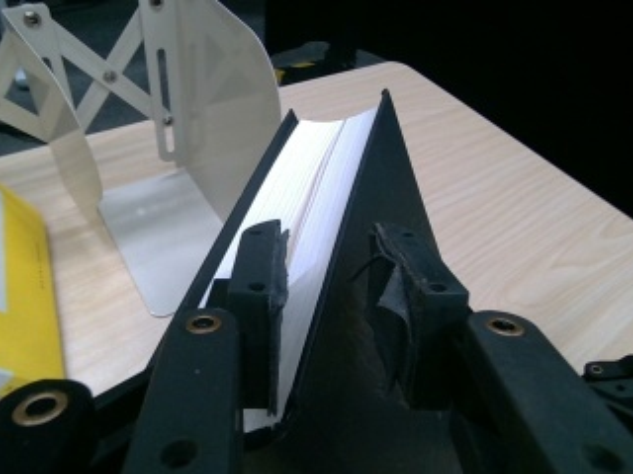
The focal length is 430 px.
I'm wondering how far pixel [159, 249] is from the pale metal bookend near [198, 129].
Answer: 9.8 cm.
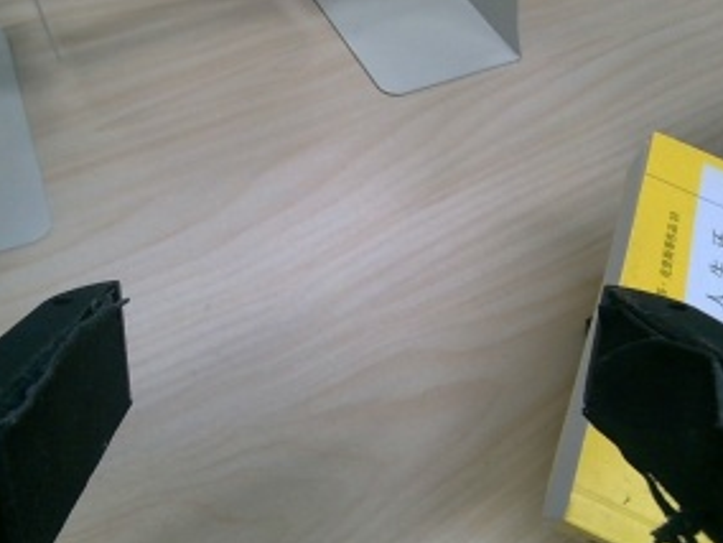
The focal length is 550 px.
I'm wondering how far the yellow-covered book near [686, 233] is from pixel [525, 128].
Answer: 11.4 cm.
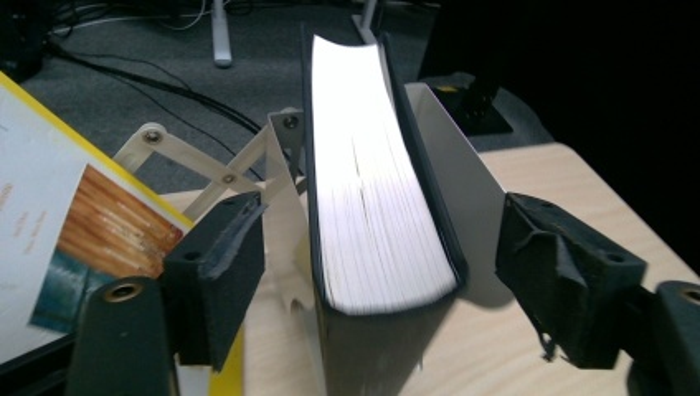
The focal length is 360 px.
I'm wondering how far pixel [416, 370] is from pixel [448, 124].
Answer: 19.4 cm.
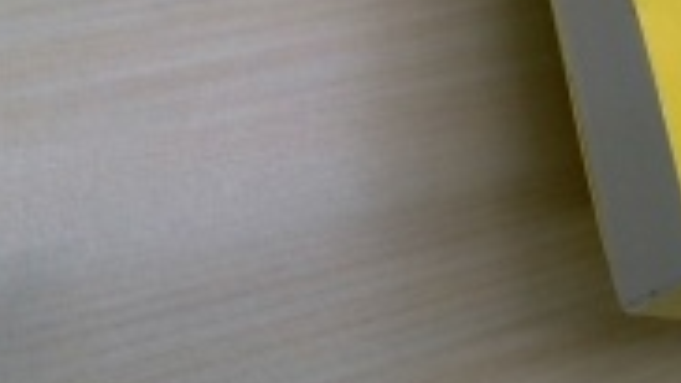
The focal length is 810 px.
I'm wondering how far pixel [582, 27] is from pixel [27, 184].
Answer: 8.8 cm.
